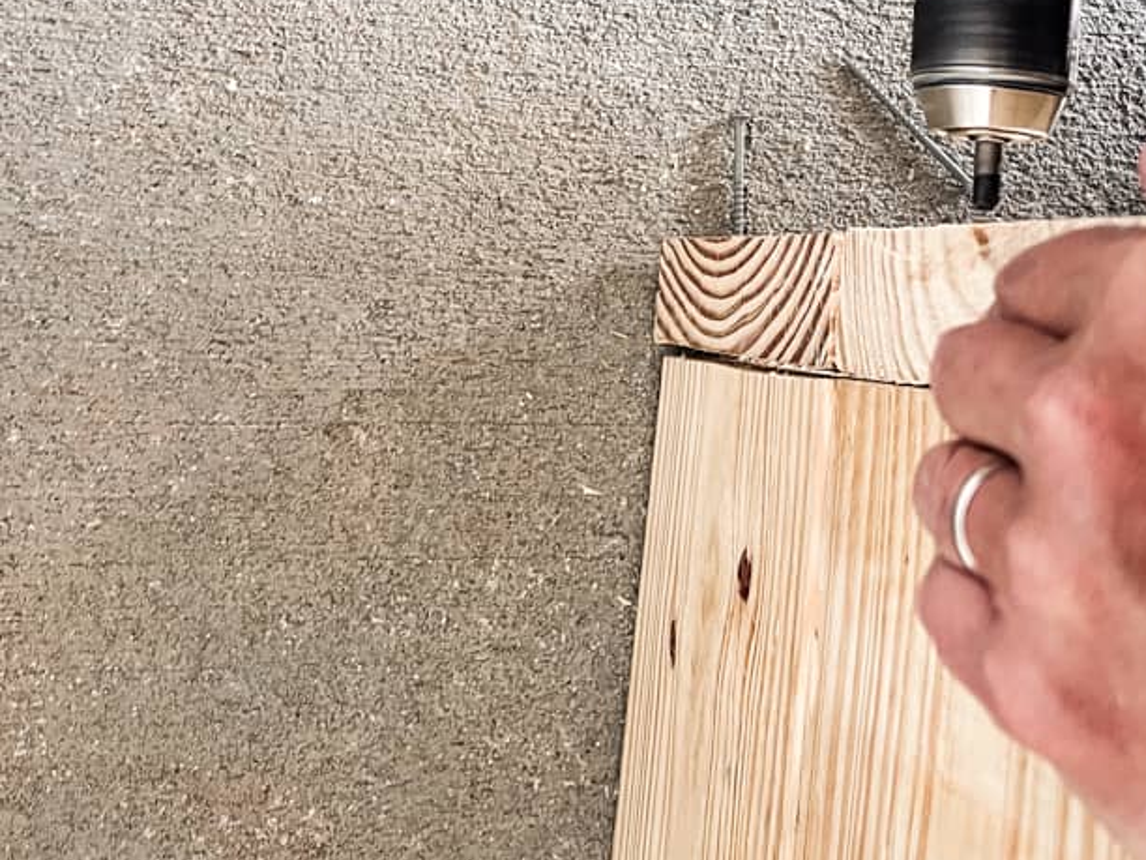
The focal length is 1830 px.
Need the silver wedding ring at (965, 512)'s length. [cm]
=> 1.8 centimetres.
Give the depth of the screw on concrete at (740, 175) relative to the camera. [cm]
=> 68.3 centimetres.
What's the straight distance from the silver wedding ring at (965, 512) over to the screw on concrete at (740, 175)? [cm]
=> 39.4 centimetres.
